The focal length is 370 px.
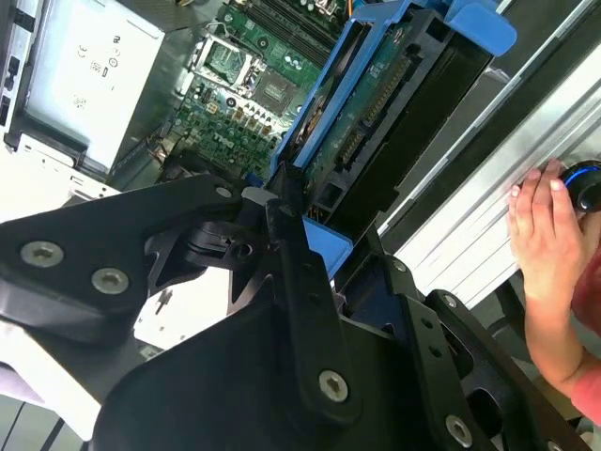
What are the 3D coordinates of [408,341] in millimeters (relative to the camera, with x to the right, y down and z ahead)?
(25, 27, 86)

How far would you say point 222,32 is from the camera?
39.6 cm

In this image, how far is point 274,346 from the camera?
0.243 ft

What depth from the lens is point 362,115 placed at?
120 millimetres

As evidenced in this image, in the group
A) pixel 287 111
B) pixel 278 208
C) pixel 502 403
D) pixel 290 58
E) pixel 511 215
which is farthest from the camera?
pixel 511 215

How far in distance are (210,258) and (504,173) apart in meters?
0.495

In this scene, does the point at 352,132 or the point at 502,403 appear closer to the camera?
the point at 502,403

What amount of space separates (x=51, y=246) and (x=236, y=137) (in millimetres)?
406

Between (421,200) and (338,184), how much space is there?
213 mm

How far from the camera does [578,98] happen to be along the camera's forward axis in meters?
0.439

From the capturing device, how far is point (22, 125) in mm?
303

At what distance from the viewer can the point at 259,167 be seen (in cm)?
47.6

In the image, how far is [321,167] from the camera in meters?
0.138

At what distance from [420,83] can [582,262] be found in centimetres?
51.7

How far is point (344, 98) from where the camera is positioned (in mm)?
140

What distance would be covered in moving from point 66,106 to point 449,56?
0.308 meters

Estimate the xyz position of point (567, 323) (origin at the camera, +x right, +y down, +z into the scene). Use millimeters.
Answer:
(408, 152, 559)

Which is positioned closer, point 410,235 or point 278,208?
point 278,208

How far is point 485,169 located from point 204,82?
0.371 meters

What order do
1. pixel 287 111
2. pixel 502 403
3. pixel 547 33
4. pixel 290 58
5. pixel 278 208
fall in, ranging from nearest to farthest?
pixel 502 403
pixel 278 208
pixel 547 33
pixel 290 58
pixel 287 111

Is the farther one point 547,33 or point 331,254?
point 547,33

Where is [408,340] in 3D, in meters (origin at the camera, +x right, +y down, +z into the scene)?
(0.025, 0.027, 0.086)

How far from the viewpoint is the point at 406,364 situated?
8.2 centimetres
